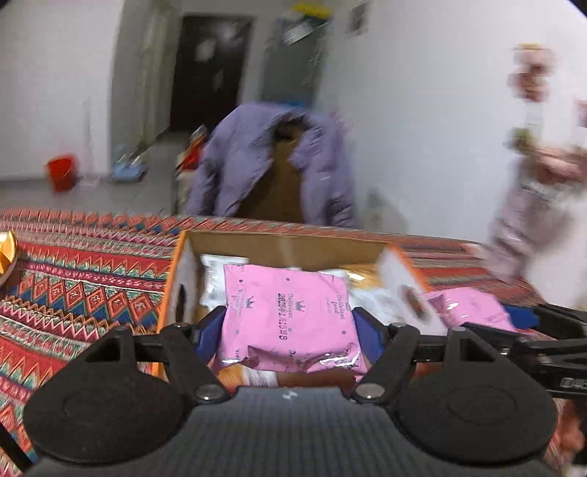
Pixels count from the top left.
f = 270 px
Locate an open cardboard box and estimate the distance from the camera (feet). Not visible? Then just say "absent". (286, 244), 1.3 ft
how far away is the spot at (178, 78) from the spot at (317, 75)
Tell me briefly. That's roughly 8.2 ft.
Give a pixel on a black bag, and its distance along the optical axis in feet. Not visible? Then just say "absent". absent
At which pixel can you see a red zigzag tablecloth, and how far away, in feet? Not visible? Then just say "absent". (73, 279), 1.0 ft
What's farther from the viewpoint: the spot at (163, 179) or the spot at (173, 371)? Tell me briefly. The spot at (163, 179) lies farther out.
